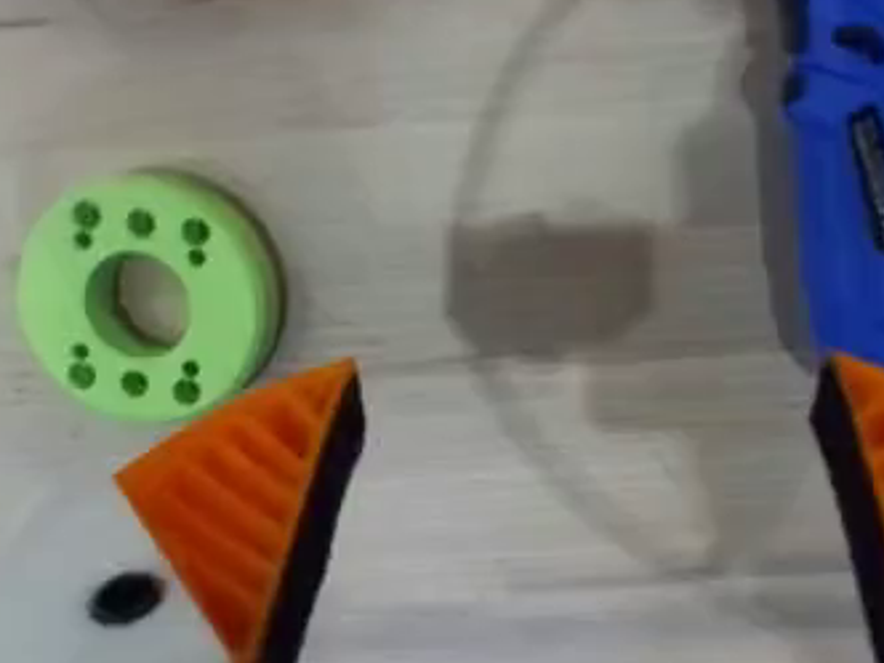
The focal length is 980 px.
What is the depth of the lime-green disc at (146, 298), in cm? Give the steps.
Real span ≈ 9.3 cm
Edge pixels: (22, 329), (275, 266)
Span in pixels = √((275 - 22)² + (329 - 266)²) = 261 px
Depth = focal length × real span / span in pixels = 980 × 9.3 / 261 = 34.9 cm
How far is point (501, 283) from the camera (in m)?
0.351
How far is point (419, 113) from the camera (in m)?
0.338
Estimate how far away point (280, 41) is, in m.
0.336
